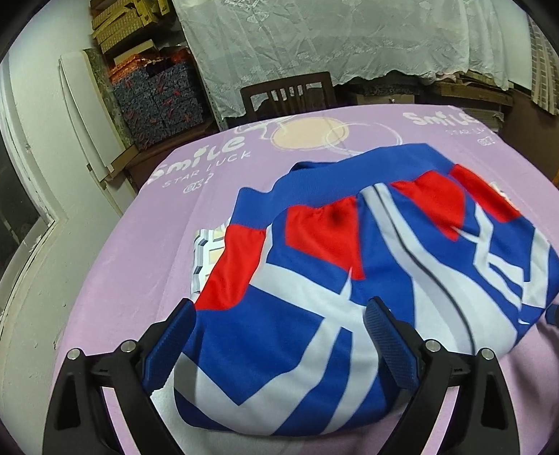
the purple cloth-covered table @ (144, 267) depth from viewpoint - 235 mm
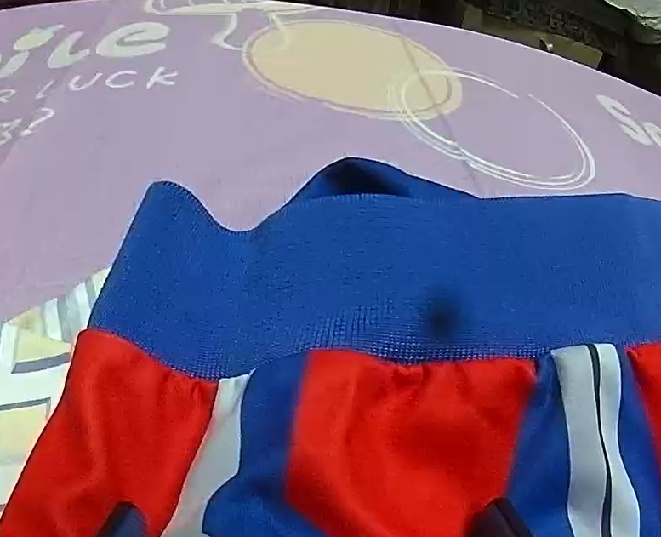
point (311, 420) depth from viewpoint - 108 mm
